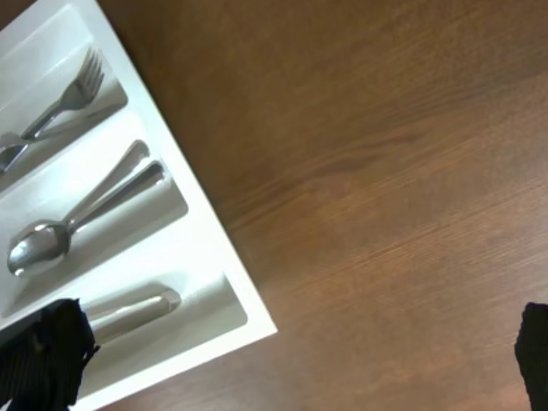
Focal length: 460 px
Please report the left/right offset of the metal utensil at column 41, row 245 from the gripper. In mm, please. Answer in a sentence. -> The left/right displacement of the metal utensil at column 41, row 245 relative to the tool tip is 255 millimetres left.
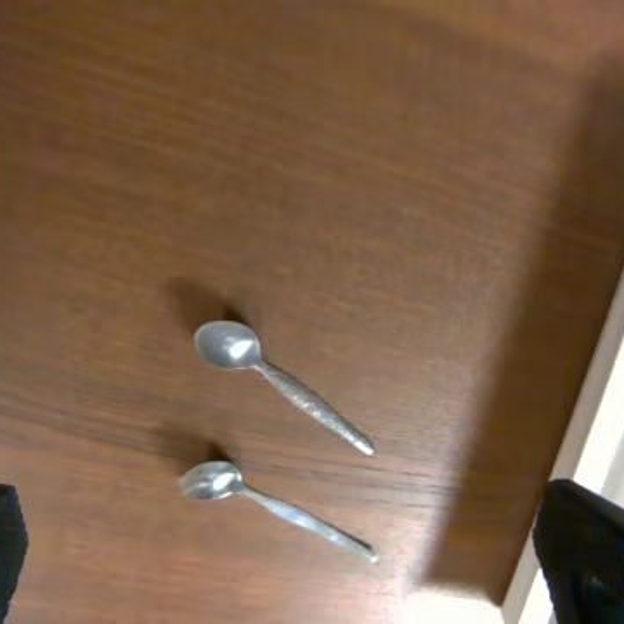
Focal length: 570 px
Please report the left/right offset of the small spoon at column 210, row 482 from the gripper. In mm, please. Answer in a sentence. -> The left/right displacement of the small spoon at column 210, row 482 relative to the tool tip is 42 millimetres left.
